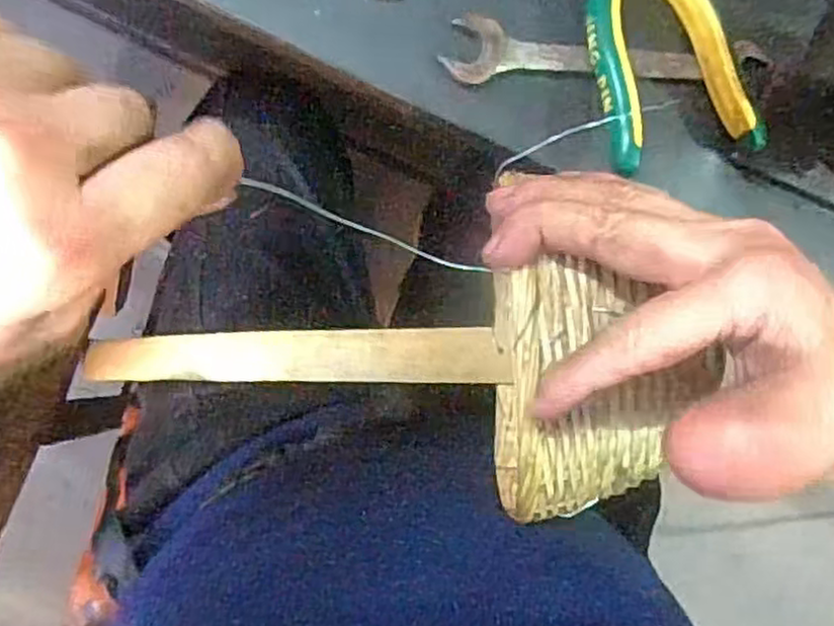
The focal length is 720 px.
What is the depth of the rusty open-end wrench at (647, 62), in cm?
39.0
